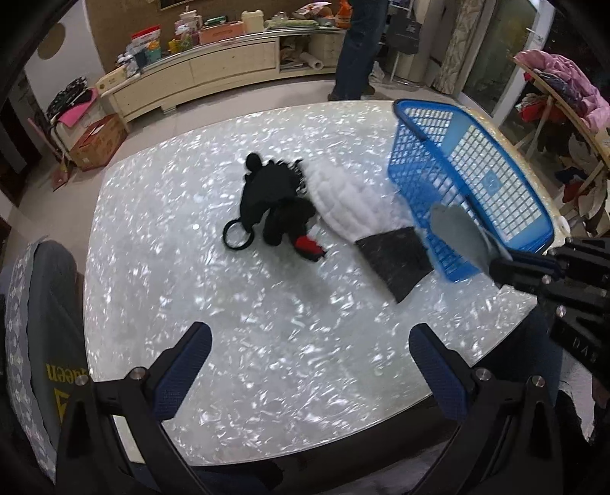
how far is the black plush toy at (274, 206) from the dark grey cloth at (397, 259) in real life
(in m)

0.169 m

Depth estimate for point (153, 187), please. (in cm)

34.7 cm

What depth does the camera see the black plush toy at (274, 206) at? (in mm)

267 mm

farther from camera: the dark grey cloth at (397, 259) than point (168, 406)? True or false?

True

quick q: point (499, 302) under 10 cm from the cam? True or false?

False

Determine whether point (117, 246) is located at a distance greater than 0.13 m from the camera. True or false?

True

